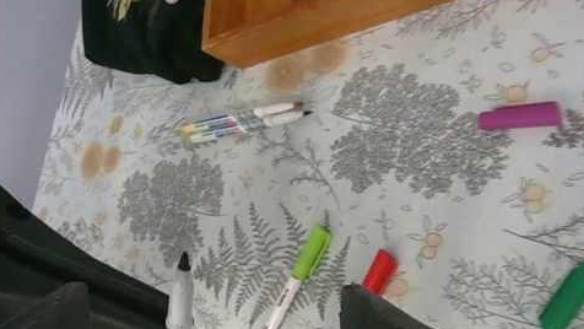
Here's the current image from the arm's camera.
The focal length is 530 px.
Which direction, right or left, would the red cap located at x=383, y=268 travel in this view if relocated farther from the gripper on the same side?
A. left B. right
B
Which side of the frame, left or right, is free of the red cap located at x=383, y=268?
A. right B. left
B
